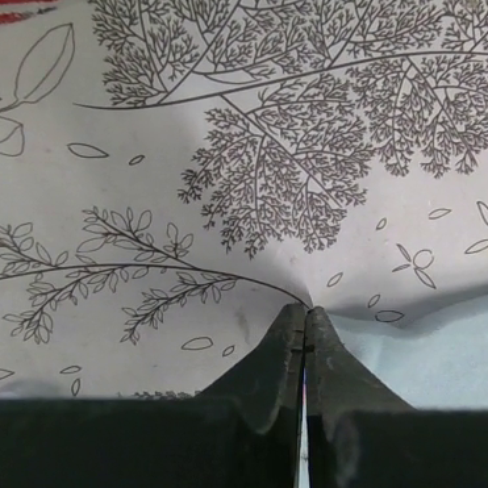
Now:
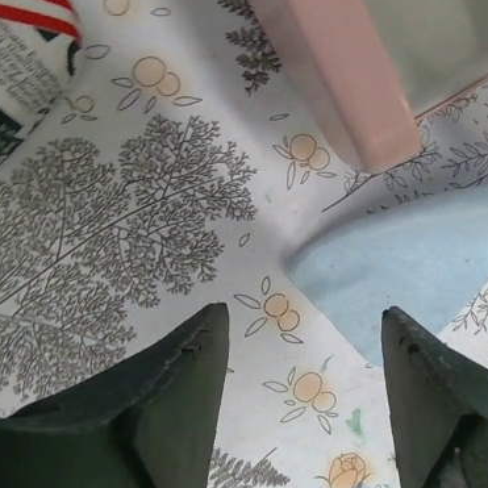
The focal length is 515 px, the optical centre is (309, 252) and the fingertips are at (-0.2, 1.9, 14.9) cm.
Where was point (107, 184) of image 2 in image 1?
[425, 3]
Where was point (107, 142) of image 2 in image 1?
out of view
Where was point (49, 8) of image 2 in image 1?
out of view
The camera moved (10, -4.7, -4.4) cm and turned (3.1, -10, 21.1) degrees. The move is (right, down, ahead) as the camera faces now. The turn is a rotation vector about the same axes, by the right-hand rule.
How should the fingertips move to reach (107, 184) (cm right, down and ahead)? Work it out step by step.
Match in image 1: (425, 3)
Lens distortion: small
With the camera's turn undone = (425, 3) rotated by (-3.1, 10, -21.1) degrees = (421, -14)
Disparity in x = 421 - 107 = 314 px
Pixels from centre = 421 - 309 = 112 px
Depth = (focal length × move right - pixels from centre × move ahead) / disparity = (515 × 10 - 112 × (-4.4)) / 314 = (5150 - (-492.8)) / 314 = 5642.8 / 314 = 18.0 cm
Right of the camera = (x - centre x) × depth / focal length = (107 - 309) × 18.0 / 515 = -7.1 cm
Down from the camera = (y - centre y) × depth / focal length = (184 - 252) × 18.0 / 515 = -2.4 cm
From the fingertips = (right, down, depth) - fingertips = (-7.1, -2.4, 18.0) - (-0.2, 1.9, 14.9) = (-6.9, -4.3, 3.1) cm
Between the fingers? no
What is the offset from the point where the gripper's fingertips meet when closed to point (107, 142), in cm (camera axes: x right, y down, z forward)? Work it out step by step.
Match in image 1: out of view, so can't triangulate
Depth by eye ≈ 17.7 cm
Right of the camera = (x - centre x) × depth / focal length = (107 - 309) × 17.7 / 515 = -6.9 cm
Down from the camera = (y - centre y) × depth / focal length = (142 - 252) × 17.7 / 515 = -3.8 cm
From the fingertips = (right, down, depth) - fingertips = (-6.9, -3.8, 17.7) - (-0.2, 1.9, 14.9) = (-6.7, -5.7, 2.8) cm
Between the fingers? no
